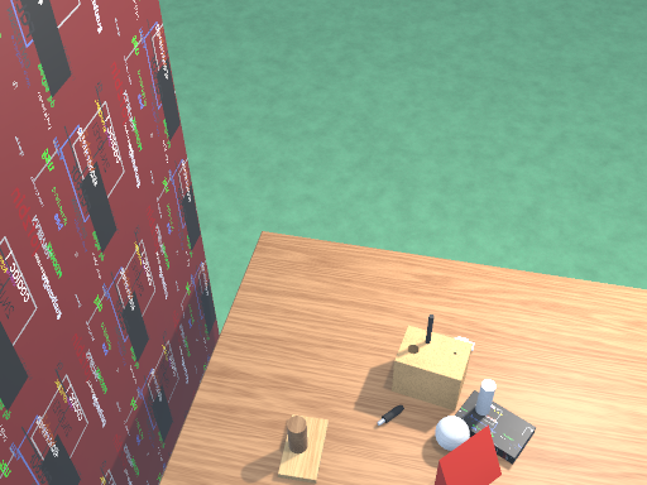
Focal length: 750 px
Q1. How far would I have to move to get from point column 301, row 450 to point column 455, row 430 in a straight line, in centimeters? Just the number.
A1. 19

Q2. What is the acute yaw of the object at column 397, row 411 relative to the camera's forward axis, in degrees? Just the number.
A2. 53

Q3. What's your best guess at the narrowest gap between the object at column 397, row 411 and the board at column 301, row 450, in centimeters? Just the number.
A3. 6

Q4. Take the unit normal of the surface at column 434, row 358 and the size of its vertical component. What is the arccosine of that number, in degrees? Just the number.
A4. 0

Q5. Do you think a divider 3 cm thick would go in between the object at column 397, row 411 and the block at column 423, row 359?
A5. No

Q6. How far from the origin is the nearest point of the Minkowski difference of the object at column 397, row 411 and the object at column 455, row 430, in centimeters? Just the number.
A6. 5

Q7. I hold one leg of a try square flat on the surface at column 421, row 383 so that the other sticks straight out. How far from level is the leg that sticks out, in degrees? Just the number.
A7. 0

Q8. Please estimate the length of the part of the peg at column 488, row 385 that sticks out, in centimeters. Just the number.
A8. 6

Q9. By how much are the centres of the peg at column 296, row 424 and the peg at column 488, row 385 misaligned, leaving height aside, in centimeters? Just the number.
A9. 24

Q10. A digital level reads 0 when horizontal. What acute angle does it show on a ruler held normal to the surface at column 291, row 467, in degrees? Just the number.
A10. 90

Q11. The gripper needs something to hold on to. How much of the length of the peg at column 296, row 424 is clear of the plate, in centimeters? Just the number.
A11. 5

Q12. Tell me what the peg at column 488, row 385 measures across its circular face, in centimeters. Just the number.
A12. 2

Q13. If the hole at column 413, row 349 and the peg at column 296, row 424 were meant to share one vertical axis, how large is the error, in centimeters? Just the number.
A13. 18

